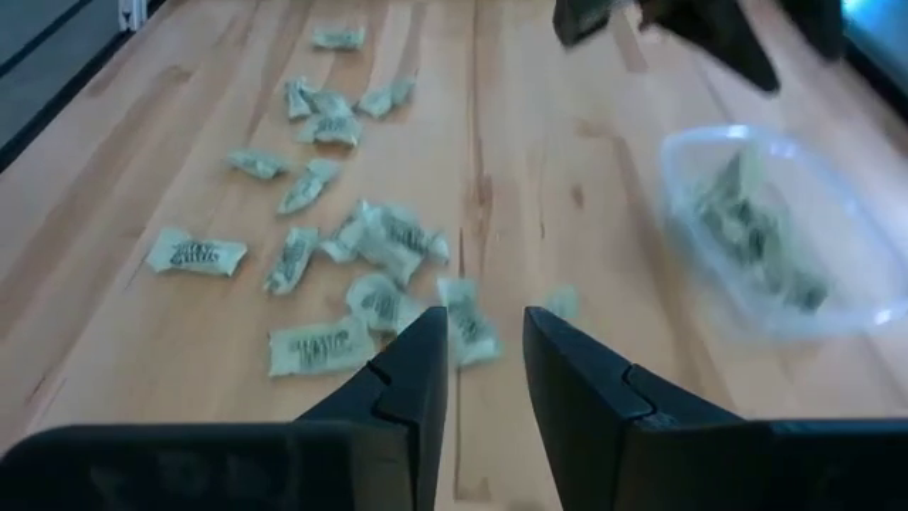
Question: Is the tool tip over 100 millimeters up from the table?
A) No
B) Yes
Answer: B

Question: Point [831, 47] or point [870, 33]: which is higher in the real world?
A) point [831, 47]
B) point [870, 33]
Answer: A

